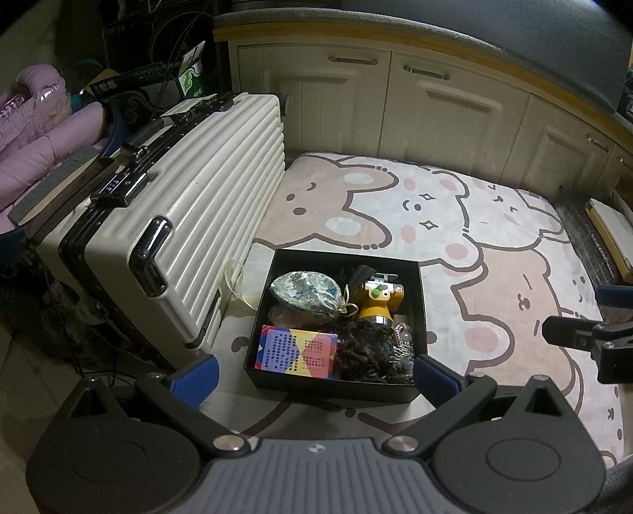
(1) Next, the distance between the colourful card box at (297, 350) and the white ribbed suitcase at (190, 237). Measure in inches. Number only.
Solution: 7
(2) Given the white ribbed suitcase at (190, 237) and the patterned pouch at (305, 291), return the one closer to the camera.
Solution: white ribbed suitcase
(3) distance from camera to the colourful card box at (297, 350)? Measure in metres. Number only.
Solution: 0.33
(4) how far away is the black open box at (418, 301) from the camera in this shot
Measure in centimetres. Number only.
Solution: 36
